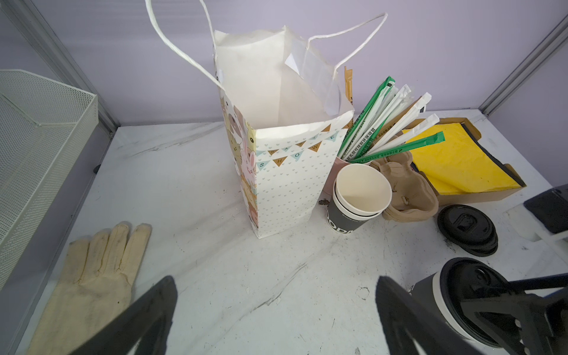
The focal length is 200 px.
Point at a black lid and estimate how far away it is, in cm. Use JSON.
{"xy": [466, 226], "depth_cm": 39.8}
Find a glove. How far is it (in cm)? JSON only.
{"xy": [91, 295], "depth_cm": 33.1}
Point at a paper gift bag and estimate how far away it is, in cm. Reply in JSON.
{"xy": [287, 106], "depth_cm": 40.2}
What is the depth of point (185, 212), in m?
0.426
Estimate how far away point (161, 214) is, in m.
0.422
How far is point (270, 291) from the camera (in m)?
0.351
